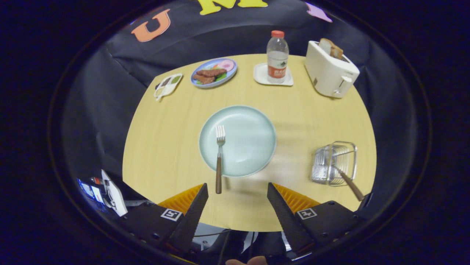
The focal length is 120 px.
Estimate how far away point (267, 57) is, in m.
0.267
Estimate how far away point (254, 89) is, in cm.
37.4
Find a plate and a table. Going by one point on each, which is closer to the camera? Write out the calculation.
Plate: pixel (249, 143), depth ≈ 30.6 cm
Table: pixel (165, 147), depth ≈ 35.8 cm
Comparison: 30.6 < 35.8
Answer: plate
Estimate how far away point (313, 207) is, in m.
0.064
